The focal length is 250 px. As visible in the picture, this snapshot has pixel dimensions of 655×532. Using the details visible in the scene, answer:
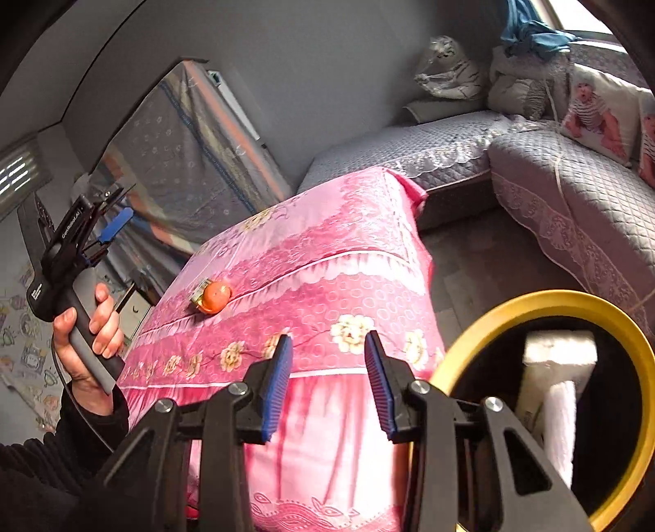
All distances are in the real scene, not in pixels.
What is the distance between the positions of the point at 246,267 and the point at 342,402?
38.2cm

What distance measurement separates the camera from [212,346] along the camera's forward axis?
0.351 m

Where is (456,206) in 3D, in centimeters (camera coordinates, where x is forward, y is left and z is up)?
(103.1, -59.9, 33.6)

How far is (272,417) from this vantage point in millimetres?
73

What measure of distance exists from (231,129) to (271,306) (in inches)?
57.09

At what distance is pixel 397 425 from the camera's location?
6.5 centimetres

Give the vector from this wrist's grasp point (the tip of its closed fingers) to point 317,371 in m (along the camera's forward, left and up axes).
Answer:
(0.102, 0.011, -0.053)

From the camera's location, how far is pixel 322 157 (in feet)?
5.260

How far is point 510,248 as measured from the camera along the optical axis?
2.824ft

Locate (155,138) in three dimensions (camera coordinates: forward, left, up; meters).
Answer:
(1.245, 1.199, 0.978)

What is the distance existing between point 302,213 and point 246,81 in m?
1.731

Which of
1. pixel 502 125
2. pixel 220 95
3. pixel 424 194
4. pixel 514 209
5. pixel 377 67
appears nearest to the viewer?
pixel 424 194

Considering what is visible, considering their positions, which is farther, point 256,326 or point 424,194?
point 424,194

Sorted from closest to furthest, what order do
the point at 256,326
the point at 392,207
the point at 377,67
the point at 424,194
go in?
the point at 256,326 < the point at 392,207 < the point at 424,194 < the point at 377,67

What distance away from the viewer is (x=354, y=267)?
0.333m

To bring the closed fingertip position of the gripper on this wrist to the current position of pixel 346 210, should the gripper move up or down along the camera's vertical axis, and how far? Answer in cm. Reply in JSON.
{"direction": "up", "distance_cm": 16.2}

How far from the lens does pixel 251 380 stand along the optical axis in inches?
3.42

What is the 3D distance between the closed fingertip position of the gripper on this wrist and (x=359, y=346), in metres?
0.122

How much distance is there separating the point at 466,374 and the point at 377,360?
17.0cm

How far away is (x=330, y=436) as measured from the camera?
17.9 cm

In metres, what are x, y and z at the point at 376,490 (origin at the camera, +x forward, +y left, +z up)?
(0.146, -0.039, -0.170)

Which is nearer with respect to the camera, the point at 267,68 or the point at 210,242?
the point at 210,242

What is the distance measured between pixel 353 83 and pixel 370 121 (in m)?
0.342

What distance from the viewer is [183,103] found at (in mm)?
1111

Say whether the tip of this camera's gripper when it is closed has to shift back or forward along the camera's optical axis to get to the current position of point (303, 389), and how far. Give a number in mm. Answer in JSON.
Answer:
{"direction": "forward", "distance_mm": 92}

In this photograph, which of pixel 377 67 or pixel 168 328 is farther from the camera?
pixel 377 67

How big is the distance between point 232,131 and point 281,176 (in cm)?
46.6
